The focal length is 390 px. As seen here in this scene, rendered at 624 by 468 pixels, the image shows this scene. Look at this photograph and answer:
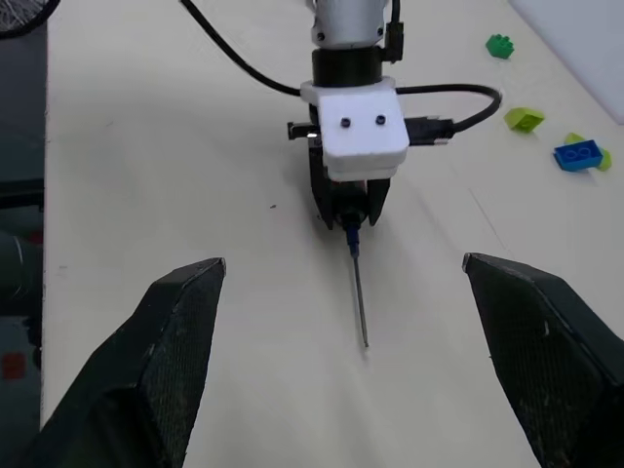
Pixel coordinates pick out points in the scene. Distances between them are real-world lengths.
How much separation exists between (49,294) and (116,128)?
0.495ft

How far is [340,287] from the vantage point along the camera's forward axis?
0.299 m

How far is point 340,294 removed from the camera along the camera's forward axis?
0.969 ft

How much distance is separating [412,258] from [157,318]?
0.295 metres

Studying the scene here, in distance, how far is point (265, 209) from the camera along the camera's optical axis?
316mm

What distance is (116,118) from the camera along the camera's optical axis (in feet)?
1.058

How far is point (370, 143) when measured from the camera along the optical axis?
199 millimetres

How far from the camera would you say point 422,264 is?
0.335m

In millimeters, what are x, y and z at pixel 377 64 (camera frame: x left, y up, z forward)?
(-45, 110, 242)

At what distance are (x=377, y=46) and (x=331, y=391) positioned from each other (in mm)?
226

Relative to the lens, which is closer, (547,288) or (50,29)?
(547,288)

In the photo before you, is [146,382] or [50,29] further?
[50,29]

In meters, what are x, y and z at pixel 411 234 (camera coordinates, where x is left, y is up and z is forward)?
(-0.096, 0.002, 0.350)

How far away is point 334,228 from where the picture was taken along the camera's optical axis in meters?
0.326

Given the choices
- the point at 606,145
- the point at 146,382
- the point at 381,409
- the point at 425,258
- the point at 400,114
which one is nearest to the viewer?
the point at 146,382

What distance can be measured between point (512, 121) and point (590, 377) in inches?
20.67

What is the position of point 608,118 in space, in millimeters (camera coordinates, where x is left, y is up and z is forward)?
(-483, 189, 602)

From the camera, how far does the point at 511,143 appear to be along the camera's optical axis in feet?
1.597

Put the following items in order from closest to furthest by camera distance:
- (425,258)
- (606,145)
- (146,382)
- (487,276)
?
(146,382), (487,276), (425,258), (606,145)

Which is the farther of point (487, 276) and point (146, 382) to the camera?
point (487, 276)

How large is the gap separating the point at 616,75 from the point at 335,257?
23.73 inches

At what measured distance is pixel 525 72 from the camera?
60.3 centimetres
